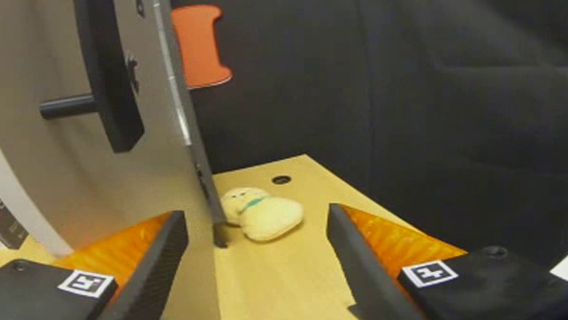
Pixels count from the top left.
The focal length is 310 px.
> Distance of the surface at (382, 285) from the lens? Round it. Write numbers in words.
Ten centimetres.
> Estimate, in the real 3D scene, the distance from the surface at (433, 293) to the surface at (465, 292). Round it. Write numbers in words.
One centimetre.
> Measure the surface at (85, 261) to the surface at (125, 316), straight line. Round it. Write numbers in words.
Four centimetres.
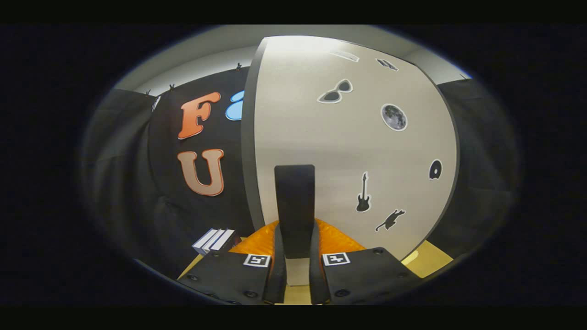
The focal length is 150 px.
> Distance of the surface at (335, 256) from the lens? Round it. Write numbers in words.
Seven centimetres.
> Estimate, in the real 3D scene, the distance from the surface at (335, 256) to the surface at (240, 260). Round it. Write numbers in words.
Six centimetres.
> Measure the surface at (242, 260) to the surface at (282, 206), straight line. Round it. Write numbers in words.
Six centimetres.
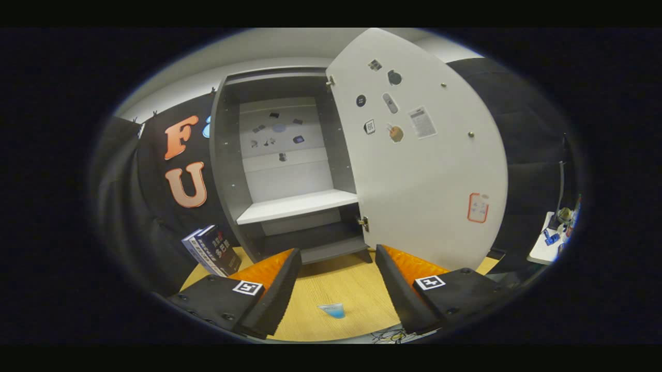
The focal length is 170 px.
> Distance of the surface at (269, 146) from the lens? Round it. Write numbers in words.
Seventy centimetres.
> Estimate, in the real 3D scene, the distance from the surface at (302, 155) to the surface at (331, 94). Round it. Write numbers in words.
Thirty-four centimetres.
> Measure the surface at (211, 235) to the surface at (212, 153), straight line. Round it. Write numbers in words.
Thirty-six centimetres.
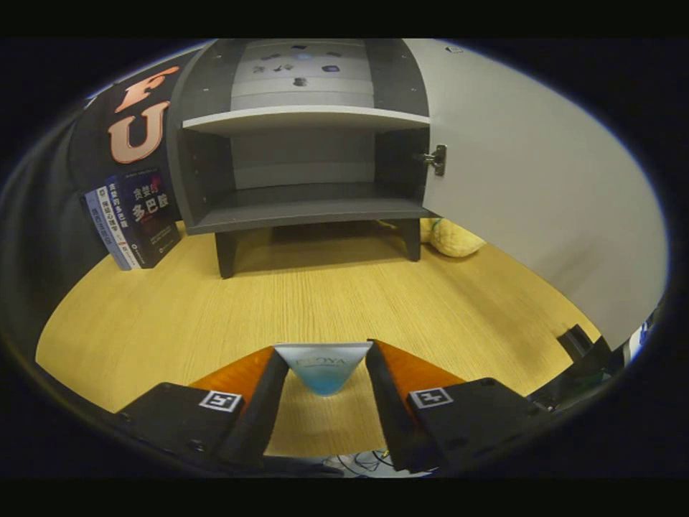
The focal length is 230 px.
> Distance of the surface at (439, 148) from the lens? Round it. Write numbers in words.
Thirty-two centimetres.
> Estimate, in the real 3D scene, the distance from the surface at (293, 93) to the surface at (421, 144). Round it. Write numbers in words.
Thirty-six centimetres.
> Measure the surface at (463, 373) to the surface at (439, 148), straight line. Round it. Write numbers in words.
Thirty-seven centimetres.
